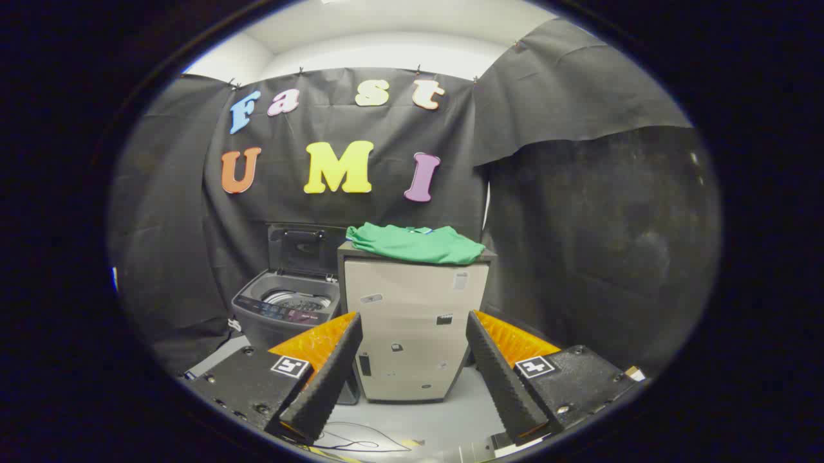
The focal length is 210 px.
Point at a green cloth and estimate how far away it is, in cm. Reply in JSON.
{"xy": [419, 245], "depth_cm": 54.1}
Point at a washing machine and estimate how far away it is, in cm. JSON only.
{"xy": [287, 301], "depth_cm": 66.1}
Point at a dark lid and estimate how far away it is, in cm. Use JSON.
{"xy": [304, 245], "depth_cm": 71.5}
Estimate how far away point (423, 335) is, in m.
0.494
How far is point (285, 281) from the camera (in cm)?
70.7
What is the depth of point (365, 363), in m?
0.498
